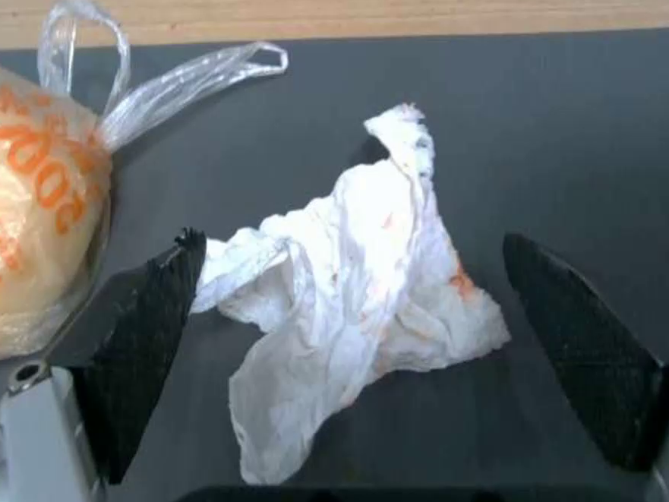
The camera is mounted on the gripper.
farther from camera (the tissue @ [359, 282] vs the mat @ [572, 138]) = The mat
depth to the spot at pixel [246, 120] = 19.2 cm
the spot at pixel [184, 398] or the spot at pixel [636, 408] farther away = The spot at pixel [184, 398]
